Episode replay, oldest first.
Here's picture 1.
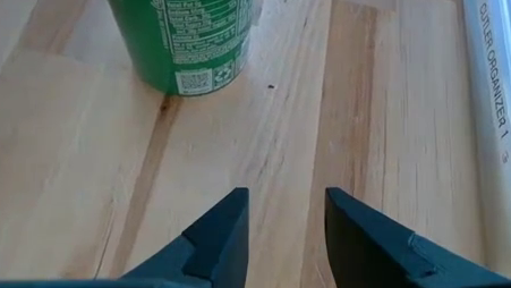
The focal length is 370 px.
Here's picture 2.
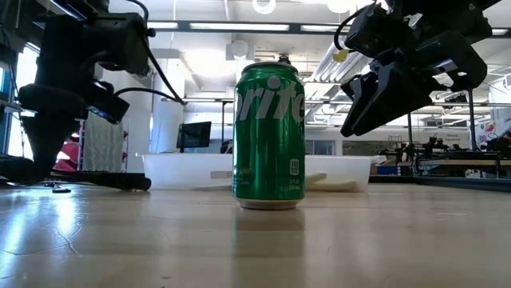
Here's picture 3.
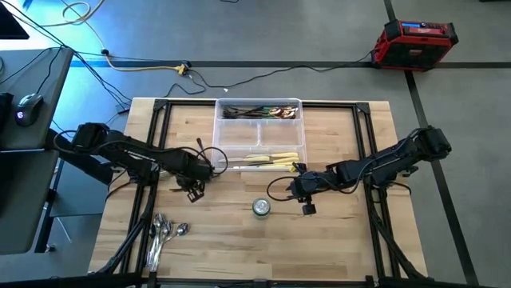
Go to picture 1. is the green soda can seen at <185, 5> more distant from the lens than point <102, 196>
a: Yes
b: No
b

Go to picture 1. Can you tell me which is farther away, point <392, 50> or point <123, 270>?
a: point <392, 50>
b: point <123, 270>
a

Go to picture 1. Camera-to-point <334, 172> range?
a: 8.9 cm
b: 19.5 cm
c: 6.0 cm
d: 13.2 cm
b

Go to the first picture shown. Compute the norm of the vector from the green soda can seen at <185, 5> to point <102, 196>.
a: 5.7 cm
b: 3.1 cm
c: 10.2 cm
c

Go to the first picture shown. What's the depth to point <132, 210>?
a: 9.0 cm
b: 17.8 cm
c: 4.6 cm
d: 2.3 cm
b

